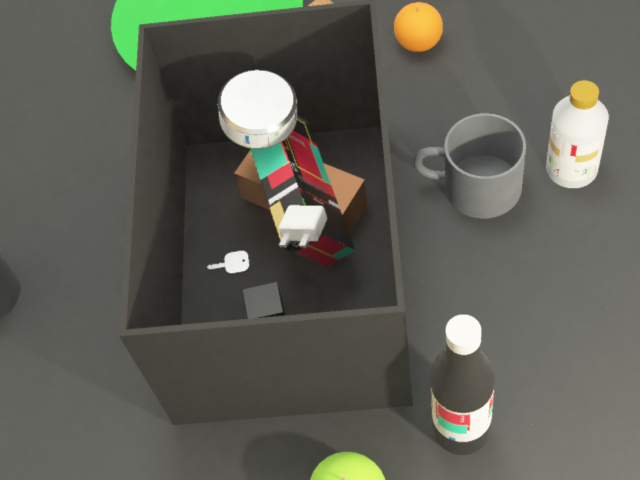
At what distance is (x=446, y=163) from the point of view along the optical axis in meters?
1.20

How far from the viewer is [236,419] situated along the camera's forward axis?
1138 millimetres

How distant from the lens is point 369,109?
50.78 inches

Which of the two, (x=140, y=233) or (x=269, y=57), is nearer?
(x=140, y=233)

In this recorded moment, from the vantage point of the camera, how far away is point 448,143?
121.0cm

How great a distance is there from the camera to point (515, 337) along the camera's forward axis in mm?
1155

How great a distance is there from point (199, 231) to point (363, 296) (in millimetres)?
219

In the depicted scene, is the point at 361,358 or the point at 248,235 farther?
the point at 248,235

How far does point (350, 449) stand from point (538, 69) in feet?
1.82

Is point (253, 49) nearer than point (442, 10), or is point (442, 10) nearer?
point (253, 49)

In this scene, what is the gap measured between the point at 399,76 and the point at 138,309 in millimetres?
525

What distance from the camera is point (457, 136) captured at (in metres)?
1.23

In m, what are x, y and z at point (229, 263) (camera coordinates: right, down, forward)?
(-0.106, 0.028, 1.235)

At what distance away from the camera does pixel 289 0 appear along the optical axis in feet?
4.68

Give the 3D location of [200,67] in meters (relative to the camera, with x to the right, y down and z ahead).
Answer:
(-0.137, -0.198, 1.211)

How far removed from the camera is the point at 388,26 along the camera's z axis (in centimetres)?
140.8

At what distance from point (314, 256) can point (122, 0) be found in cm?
53.3
